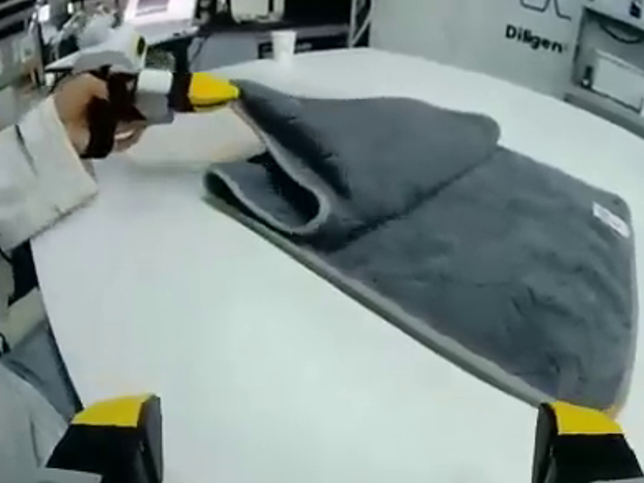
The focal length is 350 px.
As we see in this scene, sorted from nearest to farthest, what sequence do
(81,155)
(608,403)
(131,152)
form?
(608,403) → (81,155) → (131,152)

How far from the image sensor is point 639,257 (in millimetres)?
249

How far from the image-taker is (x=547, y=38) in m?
1.847

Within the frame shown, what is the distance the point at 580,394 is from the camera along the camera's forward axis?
146 millimetres

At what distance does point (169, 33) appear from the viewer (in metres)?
0.564

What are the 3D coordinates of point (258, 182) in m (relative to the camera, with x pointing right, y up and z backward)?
(-0.054, 0.051, -0.293)

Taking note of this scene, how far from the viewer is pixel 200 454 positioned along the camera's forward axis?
137mm

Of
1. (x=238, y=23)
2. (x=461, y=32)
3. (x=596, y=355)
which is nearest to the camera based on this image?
(x=596, y=355)

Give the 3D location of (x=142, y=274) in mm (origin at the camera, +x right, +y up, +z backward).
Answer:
(-131, -24, -231)

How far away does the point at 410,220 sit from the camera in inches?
10.96

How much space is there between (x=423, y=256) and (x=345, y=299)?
0.067 meters

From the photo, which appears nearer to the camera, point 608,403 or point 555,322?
point 608,403

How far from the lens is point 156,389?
0.162 m

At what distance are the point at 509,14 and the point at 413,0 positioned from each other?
0.802m

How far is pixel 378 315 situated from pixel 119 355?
16.1 cm

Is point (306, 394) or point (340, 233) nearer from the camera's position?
point (306, 394)

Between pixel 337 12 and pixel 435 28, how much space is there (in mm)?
1051

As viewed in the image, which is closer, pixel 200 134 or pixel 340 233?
pixel 340 233

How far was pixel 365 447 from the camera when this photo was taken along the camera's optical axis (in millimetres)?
143

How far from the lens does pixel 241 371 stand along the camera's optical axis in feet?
0.577

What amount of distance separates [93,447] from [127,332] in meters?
0.138

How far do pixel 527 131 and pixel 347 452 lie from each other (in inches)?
22.97

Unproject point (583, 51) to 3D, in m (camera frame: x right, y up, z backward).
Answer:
(1.786, 1.332, -1.644)
